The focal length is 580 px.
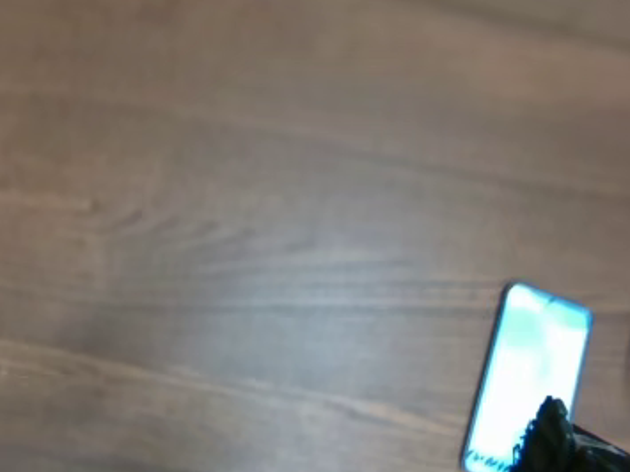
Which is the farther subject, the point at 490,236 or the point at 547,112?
the point at 547,112

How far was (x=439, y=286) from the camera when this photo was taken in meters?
0.495

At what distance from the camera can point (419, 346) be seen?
18.85 inches

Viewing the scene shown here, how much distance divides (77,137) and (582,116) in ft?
1.508

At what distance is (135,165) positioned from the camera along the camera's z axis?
0.469m

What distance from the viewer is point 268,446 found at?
1.429ft

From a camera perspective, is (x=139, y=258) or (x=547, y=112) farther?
(x=547, y=112)

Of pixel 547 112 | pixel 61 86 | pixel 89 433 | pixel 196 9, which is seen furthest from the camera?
pixel 547 112

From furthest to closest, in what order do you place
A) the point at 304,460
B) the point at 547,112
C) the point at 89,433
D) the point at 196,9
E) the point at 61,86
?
the point at 547,112
the point at 196,9
the point at 61,86
the point at 304,460
the point at 89,433

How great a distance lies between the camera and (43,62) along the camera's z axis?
47.4 centimetres

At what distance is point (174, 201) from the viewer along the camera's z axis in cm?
46.8

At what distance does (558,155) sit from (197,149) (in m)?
0.327

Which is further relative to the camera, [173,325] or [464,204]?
[464,204]

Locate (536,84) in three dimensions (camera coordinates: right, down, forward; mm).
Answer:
(206, -143, 564)

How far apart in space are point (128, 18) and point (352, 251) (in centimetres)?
28.5

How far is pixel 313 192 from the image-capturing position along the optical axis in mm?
494

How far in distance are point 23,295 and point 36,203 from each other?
0.075 metres

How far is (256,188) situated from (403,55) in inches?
7.55

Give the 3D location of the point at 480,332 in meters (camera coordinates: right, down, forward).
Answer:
(0.135, 0.080, 0.492)

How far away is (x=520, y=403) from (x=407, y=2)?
0.373m

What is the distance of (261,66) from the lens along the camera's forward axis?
514mm

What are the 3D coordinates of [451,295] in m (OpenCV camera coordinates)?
(0.112, 0.050, 0.495)

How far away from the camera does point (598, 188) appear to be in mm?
549
